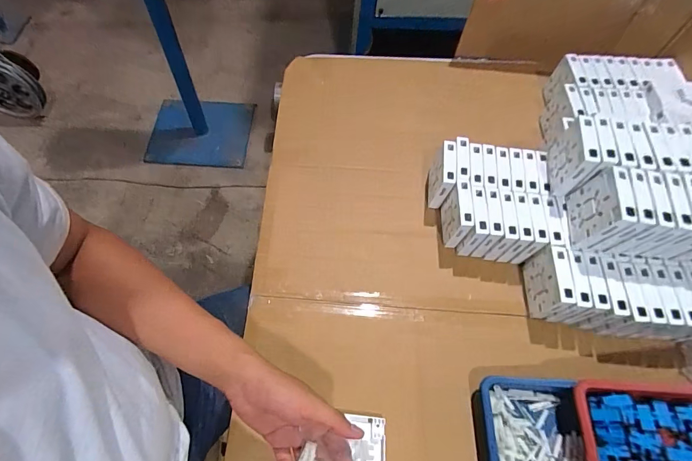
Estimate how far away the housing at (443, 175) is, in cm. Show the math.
Endpoints: (445, 140), (438, 209)
Physical size ≈ 12.1 cm
Size in pixels = √((445 - 438)² + (209 - 140)²) = 69 px
Focal length ≈ 370 px
Distance = focal length · physical size / size in pixels = 370 · 12.1 / 69 = 64.9 cm
